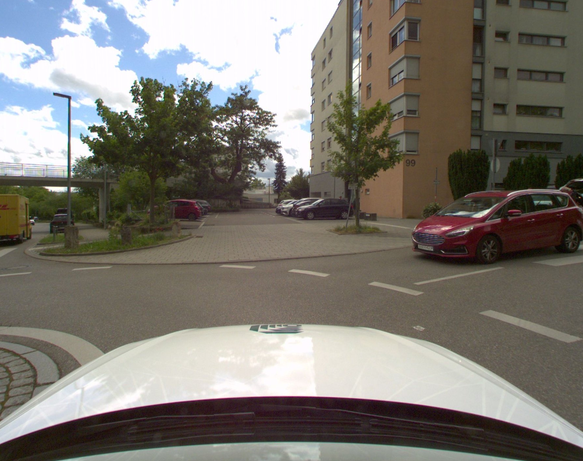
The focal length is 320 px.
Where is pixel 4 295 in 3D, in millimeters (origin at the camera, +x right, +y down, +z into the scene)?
(-5662, 1250, 6003)

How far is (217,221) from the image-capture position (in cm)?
2201

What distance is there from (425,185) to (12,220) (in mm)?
25734

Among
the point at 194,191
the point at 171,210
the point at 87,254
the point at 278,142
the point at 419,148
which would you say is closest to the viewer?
the point at 87,254

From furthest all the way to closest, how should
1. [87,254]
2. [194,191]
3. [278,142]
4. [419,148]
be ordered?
[278,142]
[194,191]
[419,148]
[87,254]

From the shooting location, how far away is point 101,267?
28.6 ft

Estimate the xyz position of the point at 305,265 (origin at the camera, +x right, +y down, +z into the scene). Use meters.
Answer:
(0.31, 0.83, 7.96)

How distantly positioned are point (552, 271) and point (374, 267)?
3321 mm

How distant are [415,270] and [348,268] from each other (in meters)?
1.40

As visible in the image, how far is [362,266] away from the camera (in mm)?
7644

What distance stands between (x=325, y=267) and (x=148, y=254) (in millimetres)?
6231

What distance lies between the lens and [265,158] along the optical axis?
132 feet

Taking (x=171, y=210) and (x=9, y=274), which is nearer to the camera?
(x=9, y=274)

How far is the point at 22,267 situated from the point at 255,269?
7.51m

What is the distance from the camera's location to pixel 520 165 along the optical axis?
20.4m

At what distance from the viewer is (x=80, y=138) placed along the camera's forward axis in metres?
18.1

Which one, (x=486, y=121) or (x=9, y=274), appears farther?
(x=486, y=121)

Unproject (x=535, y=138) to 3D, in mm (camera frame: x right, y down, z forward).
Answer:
(18836, -7153, 25513)

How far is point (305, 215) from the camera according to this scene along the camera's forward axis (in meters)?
23.6

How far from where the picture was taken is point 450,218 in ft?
26.6

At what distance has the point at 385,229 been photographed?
50.0 feet

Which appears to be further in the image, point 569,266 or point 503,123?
point 503,123

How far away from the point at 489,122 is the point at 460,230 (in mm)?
22027
